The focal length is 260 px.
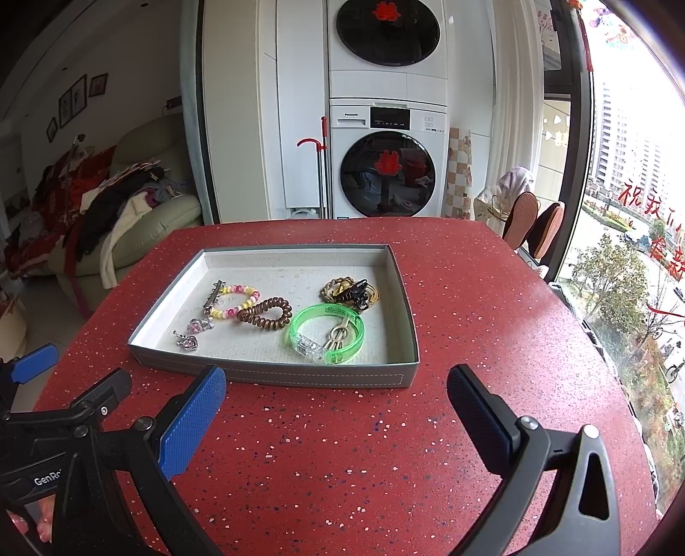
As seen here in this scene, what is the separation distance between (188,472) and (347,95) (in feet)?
4.55

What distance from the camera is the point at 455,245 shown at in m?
0.44

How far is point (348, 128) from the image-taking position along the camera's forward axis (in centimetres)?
109.7

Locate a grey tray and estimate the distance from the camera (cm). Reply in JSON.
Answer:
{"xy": [274, 376], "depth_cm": 21.1}

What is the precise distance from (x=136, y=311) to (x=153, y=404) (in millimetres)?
188

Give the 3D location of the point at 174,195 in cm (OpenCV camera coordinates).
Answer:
(-78.4, -47.0, 104.5)

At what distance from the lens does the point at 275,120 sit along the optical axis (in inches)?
42.19

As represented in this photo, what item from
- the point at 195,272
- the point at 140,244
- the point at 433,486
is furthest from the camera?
the point at 140,244

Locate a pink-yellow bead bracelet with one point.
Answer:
(241, 295)

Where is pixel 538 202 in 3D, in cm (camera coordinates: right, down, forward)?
(80.6, -35.7, 76.6)

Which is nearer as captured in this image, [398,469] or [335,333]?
[398,469]

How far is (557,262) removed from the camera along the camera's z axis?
89.6cm

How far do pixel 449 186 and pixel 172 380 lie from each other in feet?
4.86

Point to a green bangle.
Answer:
(328,329)

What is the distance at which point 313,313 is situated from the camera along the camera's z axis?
0.941 feet

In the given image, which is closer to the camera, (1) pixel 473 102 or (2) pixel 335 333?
(2) pixel 335 333

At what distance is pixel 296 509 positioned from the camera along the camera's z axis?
0.441 ft

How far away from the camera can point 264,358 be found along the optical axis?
9.67 inches

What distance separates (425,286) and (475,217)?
2.945ft

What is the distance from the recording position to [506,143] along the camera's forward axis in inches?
35.19

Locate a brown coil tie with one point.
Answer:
(266, 315)
